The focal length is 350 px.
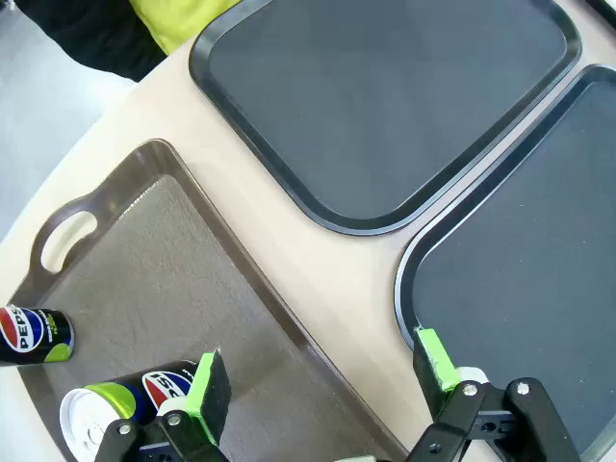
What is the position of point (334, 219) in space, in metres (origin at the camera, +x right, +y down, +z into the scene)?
(0.014, -0.021, 0.247)

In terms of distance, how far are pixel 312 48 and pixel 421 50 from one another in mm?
95

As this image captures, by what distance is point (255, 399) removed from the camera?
0.240m

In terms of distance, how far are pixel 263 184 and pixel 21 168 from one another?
4.494 feet

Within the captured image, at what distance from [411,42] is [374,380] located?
0.279 metres

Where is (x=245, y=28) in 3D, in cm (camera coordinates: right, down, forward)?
(-6.6, -21.1, 28.3)

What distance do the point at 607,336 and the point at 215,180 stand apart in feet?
1.167

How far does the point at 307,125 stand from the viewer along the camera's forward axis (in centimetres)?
26.1

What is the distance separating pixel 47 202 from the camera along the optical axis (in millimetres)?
292

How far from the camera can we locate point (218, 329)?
24.9cm

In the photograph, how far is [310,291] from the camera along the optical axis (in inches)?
9.75

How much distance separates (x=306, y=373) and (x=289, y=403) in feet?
0.088

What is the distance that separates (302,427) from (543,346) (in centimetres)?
19.3

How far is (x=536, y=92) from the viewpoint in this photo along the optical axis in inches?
9.51

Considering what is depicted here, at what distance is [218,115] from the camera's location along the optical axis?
27.5 centimetres

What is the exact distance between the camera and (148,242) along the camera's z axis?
0.871 ft

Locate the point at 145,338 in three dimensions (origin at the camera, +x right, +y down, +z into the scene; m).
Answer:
(-0.138, 0.073, 0.256)

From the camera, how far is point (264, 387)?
240 millimetres
